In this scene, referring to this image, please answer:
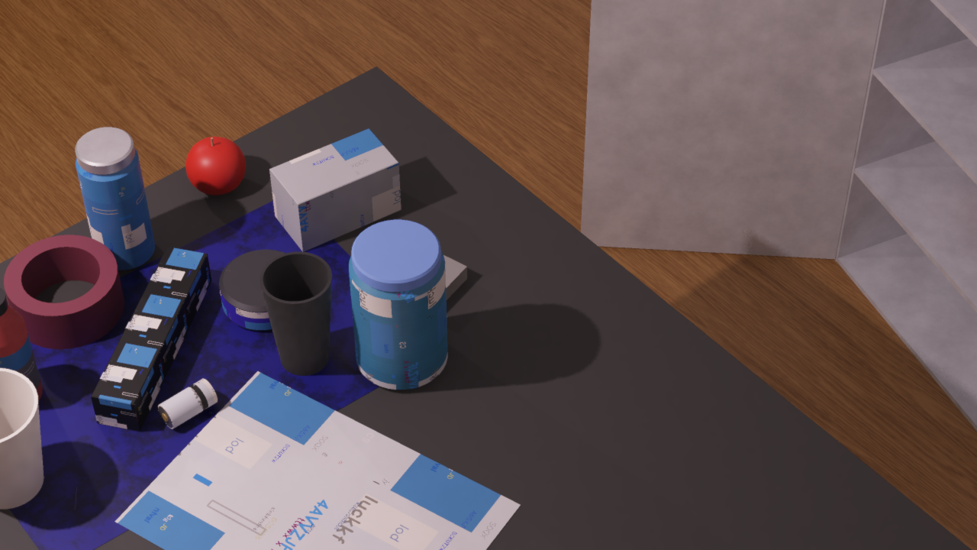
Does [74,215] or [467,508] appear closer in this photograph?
[467,508]

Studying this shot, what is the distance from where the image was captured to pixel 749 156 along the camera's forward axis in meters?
2.809

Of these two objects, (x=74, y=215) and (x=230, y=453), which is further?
(x=74, y=215)

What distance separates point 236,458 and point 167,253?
245 mm

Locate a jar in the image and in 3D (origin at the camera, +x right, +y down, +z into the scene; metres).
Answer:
(115,195), at (-0.361, -0.077, 1.809)

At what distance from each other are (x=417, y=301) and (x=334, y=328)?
0.171 m

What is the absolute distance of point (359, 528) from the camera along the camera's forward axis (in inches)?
65.70

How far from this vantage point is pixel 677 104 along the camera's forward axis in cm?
274.7

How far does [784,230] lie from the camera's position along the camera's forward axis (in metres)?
2.915

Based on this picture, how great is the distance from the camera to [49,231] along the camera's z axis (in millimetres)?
3003

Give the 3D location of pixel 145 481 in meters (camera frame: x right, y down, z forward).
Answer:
(-0.313, 0.188, 1.706)

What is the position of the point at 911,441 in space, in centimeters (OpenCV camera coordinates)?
(61.1, 24.1, 270.1)

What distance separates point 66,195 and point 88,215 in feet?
4.106

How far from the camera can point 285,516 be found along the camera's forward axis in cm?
167.8

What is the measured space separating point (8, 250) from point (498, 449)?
1.479 metres

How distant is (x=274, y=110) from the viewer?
10.517ft

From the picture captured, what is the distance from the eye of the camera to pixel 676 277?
2.929 meters
